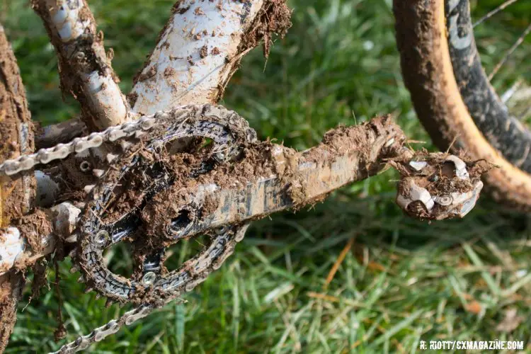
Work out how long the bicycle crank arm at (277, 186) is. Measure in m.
0.180 metres.

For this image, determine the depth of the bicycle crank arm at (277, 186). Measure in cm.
62.8 centimetres.

